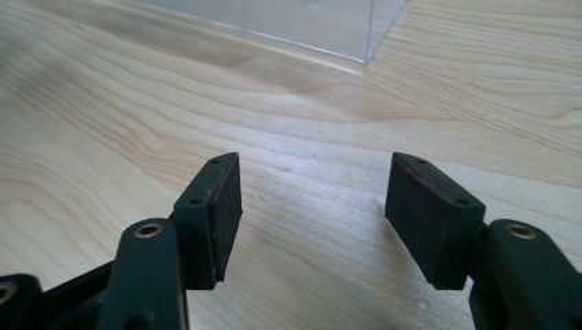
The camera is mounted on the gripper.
[request] Report the depth value at point (x=509, y=242). No need to be exact.
[reply] 6 centimetres.
[request] Could you figure out which of point (x=30, y=39) and point (x=280, y=224) is farther away?
[reply] Point (x=30, y=39).
[request] What's the z-distance of point (x=95, y=21) from the camera? No need to be exact.
[reply] 21 centimetres.
[request] Tell me the distance from the viewpoint to point (x=324, y=303). No need to be exact.
[reply] 10 centimetres.
[request] Checking: how far is point (x=426, y=167) from my camera right now? No need to be exact.
[reply] 8 centimetres.
[request] What's the z-distance of point (x=356, y=246) from the camera? No need to be exact.
[reply] 11 centimetres.
